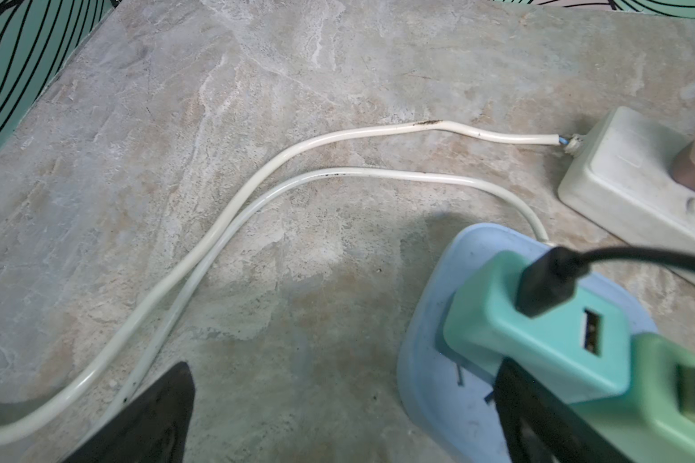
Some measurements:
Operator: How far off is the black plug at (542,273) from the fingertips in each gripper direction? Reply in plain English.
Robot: 5.0 centimeters right, 3.8 centimeters up and 0.2 centimeters back in the hand's frame.
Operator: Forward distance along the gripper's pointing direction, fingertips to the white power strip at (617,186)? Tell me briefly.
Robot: 9.2 centimeters more.
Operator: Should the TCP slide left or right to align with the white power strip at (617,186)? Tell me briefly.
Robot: Right, no doubt.
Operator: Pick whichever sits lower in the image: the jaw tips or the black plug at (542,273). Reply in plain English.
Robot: In the image, the jaw tips appear lower than the black plug at (542,273).
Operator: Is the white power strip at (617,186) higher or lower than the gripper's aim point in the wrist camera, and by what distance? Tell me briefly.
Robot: Around 1.8 centimeters up, I think.
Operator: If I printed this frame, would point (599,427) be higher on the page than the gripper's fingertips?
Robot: No.
